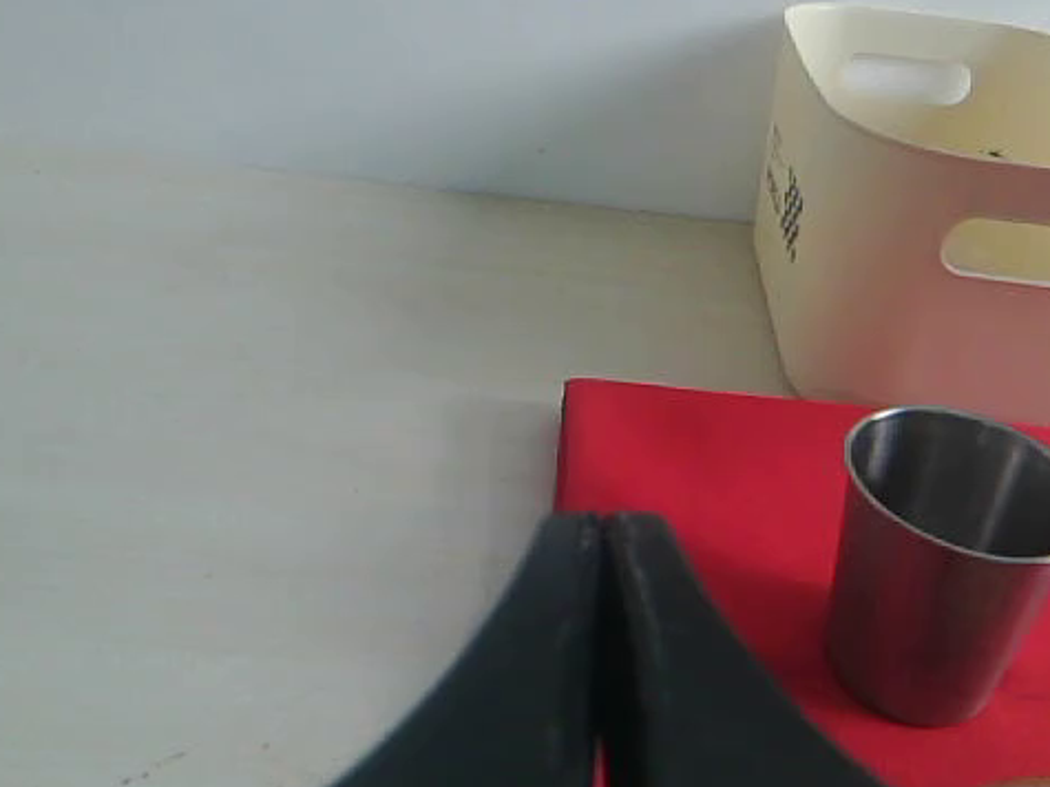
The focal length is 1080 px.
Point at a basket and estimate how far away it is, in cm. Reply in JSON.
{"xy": [987, 208], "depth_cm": 43.4}
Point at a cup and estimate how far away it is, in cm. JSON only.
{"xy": [967, 516], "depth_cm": 36.0}
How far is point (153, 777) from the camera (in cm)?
31.2
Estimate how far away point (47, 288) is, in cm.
53.3
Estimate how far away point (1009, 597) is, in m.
0.311
